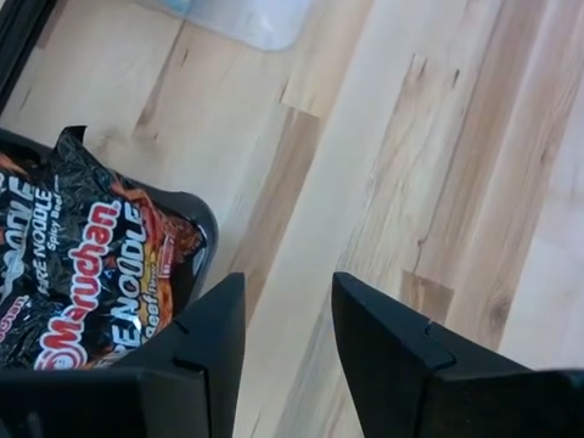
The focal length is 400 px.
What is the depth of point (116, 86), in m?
0.291
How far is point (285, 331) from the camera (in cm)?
27.8
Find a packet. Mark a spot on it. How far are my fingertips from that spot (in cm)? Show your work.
Where the fingertips would meet: at (288, 291), depth ≈ 11.0 cm
Packet: at (86, 308), depth ≈ 20.6 cm
Forward = object depth − fingertip depth = 20.6 − 11.0 = 9.6 cm
Right of the fingertips ≈ -9.7 cm
Down from the fingertips ≈ 2.6 cm
Total distance = √(forward² + right² + down²) = √(9.6² + (-9.7)² + 2.6²) = 13.9 cm
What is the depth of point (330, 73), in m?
0.302
